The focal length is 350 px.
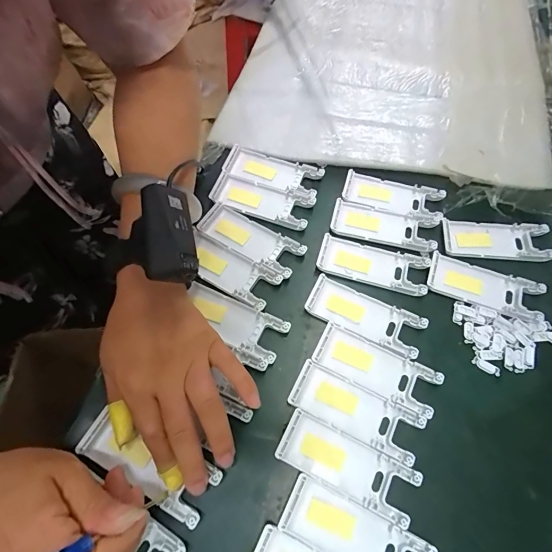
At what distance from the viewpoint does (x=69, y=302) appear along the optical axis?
58.0cm

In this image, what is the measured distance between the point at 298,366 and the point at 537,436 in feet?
0.659

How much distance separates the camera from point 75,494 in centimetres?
21.9

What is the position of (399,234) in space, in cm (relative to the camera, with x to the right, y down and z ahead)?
(12.7, -4.3, 35.4)

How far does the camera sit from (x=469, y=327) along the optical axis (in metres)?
0.313

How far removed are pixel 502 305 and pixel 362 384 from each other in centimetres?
15.3

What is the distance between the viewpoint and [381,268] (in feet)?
1.114

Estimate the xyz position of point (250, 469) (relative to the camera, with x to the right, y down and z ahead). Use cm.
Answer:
(-1.9, 15.0, 27.7)

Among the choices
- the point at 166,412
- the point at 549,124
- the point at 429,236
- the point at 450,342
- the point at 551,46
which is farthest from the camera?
the point at 551,46

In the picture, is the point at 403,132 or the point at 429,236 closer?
the point at 429,236

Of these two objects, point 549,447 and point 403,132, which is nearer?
point 549,447

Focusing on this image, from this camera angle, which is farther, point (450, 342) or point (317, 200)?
point (317, 200)

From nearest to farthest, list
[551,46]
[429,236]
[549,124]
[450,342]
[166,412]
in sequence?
[166,412]
[450,342]
[429,236]
[549,124]
[551,46]

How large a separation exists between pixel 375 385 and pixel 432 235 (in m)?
0.161

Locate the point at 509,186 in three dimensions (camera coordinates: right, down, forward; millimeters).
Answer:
(257, -99, 372)

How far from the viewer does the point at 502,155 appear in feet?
1.259

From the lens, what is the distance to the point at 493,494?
261mm

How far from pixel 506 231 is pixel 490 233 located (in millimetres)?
17

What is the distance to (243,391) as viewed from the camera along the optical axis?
264 millimetres

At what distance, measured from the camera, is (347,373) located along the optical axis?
0.983ft

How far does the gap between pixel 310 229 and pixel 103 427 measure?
9.77 inches

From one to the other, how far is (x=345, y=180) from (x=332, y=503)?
298 mm

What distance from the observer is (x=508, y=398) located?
0.949 feet
